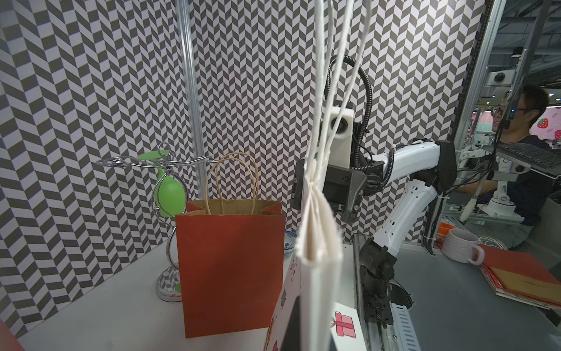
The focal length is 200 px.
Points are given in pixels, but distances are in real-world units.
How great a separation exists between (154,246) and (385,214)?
879 millimetres

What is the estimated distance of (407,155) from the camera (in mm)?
426

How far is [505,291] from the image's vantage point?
0.56 m

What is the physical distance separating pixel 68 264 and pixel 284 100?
2.447 feet

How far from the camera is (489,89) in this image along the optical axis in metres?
0.59

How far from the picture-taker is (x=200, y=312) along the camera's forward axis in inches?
16.27

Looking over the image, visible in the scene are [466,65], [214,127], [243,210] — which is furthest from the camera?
[214,127]

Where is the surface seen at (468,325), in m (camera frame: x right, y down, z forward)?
(0.425, 0.318, 0.489)

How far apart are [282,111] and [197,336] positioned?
686 millimetres

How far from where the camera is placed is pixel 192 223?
36.3 cm

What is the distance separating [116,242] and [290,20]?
2.778 feet

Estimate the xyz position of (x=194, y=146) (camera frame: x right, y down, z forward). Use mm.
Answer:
(-444, -167, 840)

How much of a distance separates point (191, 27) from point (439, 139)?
3.167 feet

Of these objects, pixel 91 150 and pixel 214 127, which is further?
pixel 214 127

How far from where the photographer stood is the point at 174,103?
2.350 ft

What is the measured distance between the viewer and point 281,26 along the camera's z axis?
0.67 meters

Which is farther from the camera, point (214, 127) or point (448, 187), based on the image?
point (214, 127)

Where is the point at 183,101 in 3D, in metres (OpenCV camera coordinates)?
(-0.442, -0.315, 0.758)

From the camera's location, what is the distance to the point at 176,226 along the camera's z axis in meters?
0.36

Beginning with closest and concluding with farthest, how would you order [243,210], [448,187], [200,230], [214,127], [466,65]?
[200,230]
[243,210]
[448,187]
[466,65]
[214,127]

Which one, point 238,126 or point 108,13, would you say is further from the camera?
point 238,126

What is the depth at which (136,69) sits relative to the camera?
0.57m

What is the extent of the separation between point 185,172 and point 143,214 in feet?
0.73
